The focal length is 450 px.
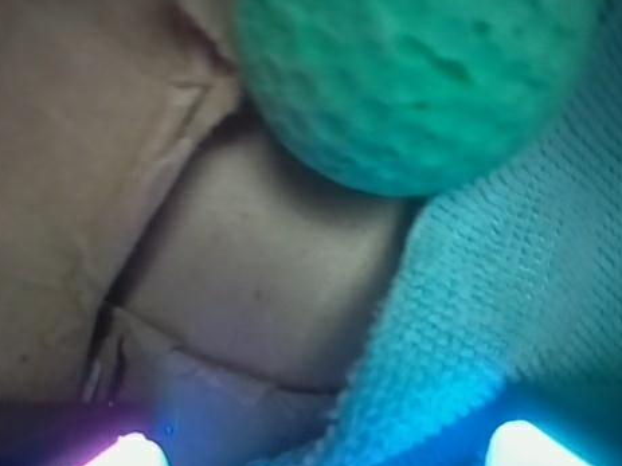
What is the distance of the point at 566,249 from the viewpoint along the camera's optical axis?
0.067 meters

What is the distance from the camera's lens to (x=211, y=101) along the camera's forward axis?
6.2 cm

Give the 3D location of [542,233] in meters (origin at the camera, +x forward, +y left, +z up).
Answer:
(0.066, -0.035, 0.000)

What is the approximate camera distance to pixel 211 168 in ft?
0.216

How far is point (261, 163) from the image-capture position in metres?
0.067

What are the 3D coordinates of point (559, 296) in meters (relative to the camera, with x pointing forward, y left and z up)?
(0.066, -0.038, -0.010)

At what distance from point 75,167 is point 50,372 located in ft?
0.099

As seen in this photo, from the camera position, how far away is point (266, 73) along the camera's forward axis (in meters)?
0.045

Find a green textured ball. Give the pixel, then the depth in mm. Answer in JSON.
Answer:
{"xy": [415, 62], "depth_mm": 38}

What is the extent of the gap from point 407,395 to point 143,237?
1.76 inches

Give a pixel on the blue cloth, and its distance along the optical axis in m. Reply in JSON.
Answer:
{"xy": [551, 297], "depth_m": 0.066}

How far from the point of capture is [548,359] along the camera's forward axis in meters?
0.066

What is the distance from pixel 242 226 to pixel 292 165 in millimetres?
12

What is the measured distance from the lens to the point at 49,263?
0.205 feet

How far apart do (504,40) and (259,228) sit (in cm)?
4.1

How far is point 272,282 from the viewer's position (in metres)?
0.068
